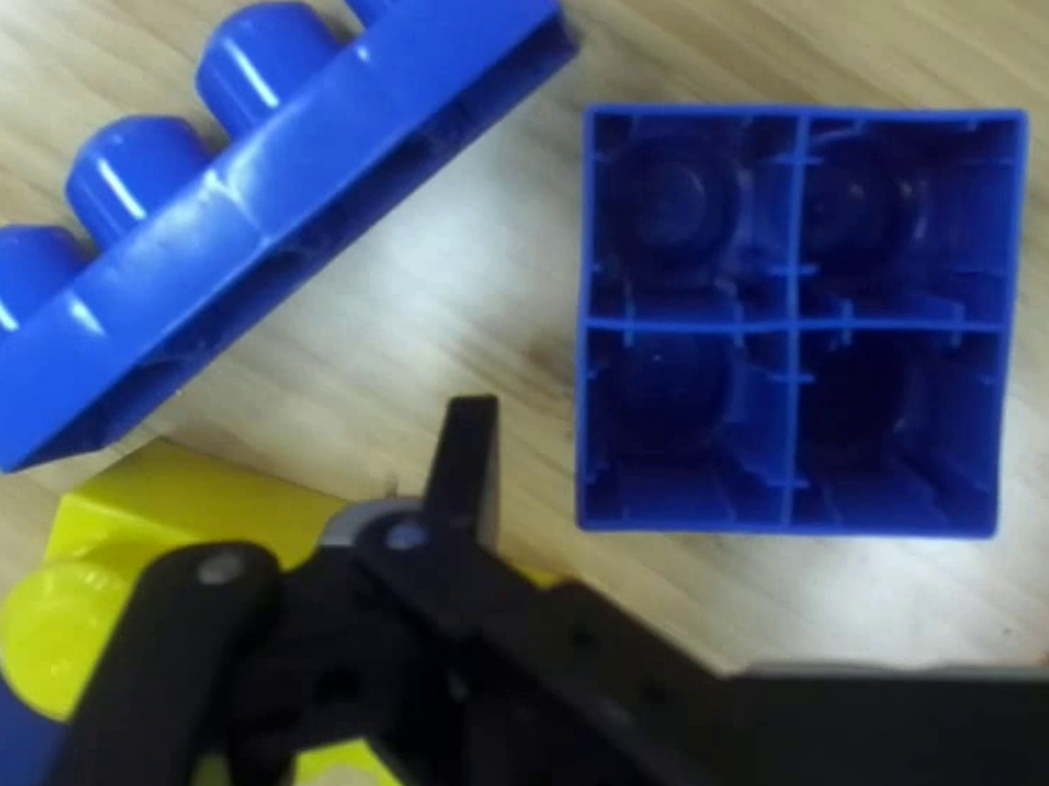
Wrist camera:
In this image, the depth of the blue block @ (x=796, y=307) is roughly 15.0 cm.
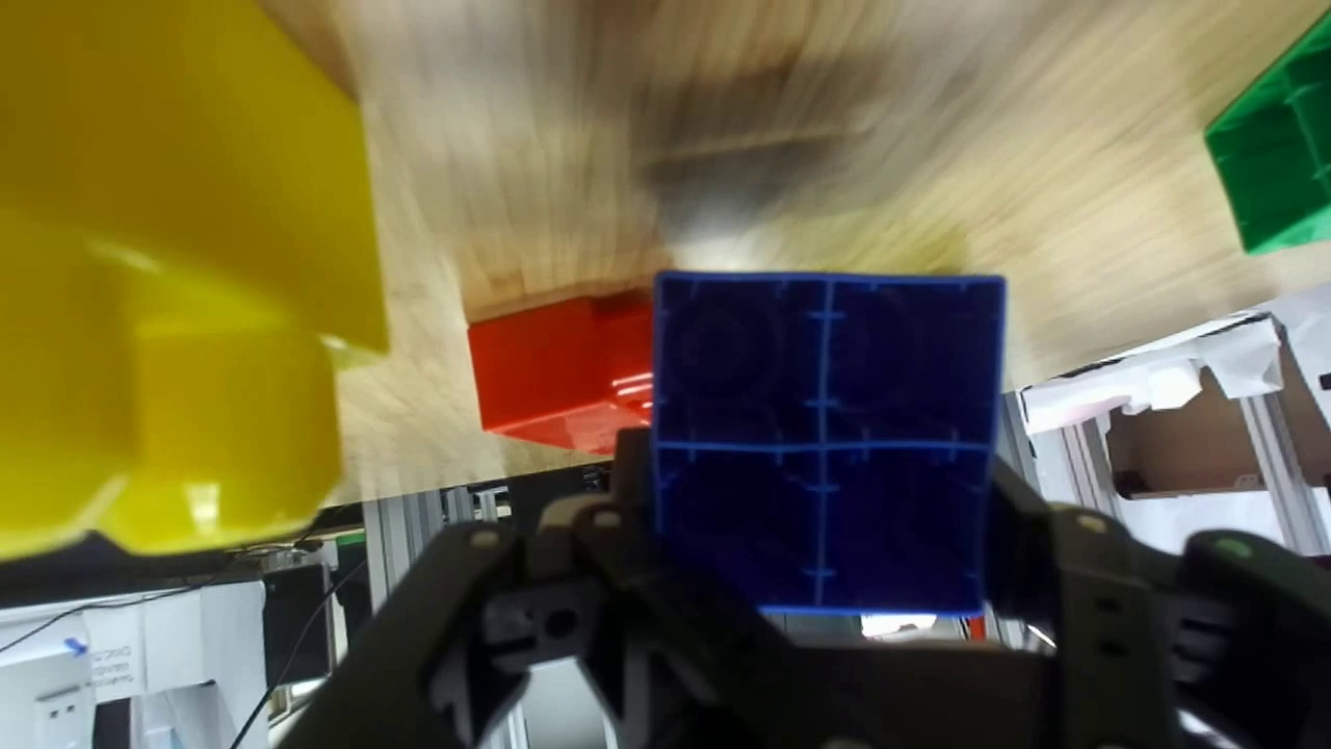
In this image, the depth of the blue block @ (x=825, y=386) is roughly 13.5 cm.
